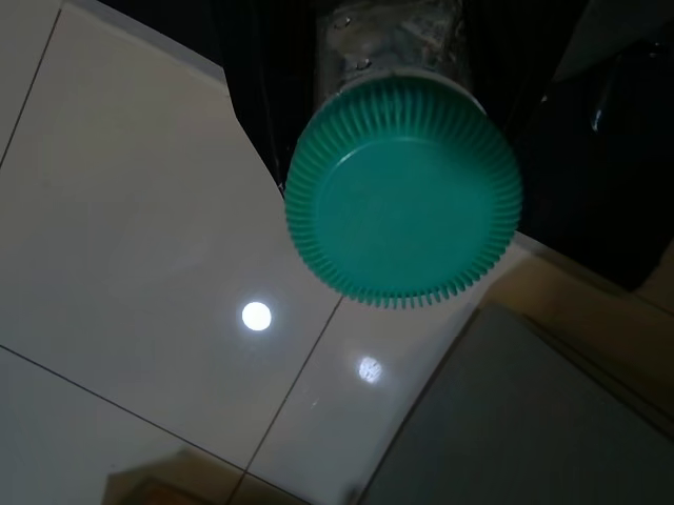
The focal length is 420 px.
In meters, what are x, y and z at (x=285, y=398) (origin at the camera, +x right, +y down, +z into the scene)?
(-0.083, 0.217, 0.657)

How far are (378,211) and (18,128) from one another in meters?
0.717

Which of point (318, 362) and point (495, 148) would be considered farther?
point (318, 362)

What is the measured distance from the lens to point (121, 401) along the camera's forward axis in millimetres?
639

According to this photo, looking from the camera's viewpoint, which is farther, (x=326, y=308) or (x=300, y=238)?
(x=326, y=308)

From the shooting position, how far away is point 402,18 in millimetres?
71

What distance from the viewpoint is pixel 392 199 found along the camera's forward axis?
0.063 metres

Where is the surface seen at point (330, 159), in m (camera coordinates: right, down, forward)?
(-0.001, -0.015, 0.062)

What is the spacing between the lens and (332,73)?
0.234ft

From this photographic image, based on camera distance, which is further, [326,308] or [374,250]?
[326,308]

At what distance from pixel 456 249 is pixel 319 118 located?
30 mm

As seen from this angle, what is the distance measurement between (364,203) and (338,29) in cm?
3.3

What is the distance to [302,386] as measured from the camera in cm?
65.3

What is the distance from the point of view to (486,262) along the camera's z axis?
0.070 m

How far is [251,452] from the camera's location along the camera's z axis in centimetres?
66.6

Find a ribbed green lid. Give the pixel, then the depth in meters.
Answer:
(403,195), 0.062 meters

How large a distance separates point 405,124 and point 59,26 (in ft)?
2.317

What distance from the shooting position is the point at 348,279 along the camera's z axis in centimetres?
7.1
